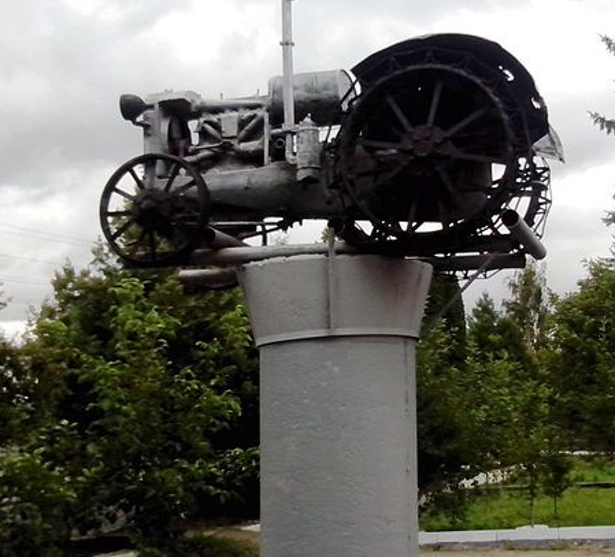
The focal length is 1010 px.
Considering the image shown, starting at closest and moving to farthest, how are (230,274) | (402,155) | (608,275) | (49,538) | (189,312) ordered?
(402,155)
(230,274)
(49,538)
(189,312)
(608,275)

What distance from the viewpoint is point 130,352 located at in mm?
11043

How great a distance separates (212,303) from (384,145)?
30.1 feet

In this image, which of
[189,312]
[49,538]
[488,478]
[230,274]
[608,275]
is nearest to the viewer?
[230,274]

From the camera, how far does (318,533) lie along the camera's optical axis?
6080mm

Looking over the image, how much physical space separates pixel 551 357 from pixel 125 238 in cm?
1391

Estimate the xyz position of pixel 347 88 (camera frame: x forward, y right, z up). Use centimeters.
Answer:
(688, 27, 129)

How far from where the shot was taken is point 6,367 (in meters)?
11.2

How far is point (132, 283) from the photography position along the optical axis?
1212cm

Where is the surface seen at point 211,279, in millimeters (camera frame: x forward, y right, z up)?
(7371, -701, -11)

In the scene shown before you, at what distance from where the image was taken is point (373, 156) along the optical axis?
621cm

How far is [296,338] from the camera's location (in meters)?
6.35

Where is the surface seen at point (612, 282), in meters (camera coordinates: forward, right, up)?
(21.52, 6.54, -0.09)

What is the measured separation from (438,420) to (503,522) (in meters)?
1.81

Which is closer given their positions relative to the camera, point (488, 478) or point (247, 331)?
point (247, 331)

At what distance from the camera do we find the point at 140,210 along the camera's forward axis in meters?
6.69

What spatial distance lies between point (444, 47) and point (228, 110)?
1.76m

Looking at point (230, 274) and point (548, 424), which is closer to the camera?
point (230, 274)

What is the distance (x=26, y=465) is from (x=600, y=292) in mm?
15878

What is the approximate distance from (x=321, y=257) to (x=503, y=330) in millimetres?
28835

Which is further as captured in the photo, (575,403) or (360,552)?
(575,403)

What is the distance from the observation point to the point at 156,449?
10.8 meters

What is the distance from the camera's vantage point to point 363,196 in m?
6.24
